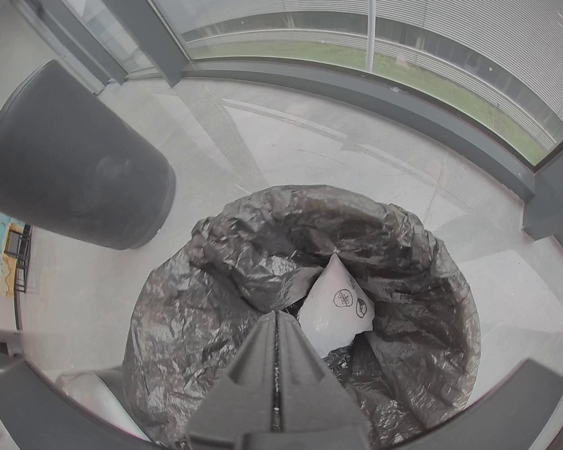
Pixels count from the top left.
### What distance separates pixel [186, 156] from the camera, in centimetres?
approximately 48.9 centimetres

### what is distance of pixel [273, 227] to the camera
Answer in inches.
approximately 4.5 inches

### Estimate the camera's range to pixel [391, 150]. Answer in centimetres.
approximately 35.7 centimetres

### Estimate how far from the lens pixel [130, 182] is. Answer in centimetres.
approximately 30.8 centimetres

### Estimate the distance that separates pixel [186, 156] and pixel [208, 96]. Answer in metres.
approximately 0.298 metres

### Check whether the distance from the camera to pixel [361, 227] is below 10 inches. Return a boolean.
true

